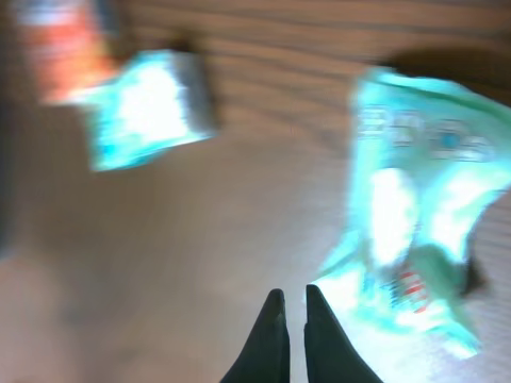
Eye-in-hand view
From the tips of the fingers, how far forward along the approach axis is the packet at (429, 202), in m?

0.050 m forward.

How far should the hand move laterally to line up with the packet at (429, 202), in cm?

Looks like 5.6 cm to the right.

